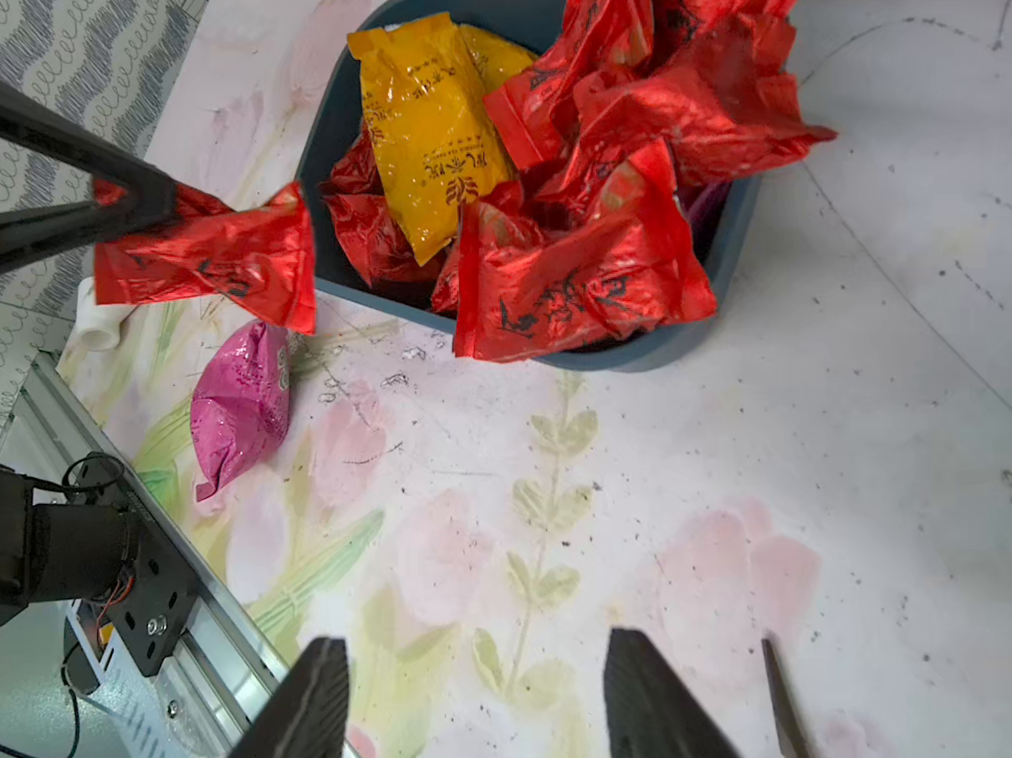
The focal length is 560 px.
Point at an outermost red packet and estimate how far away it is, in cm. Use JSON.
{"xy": [241, 255], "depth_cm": 20.8}
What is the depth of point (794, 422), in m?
0.225
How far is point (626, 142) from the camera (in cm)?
18.3
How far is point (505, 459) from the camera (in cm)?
29.1
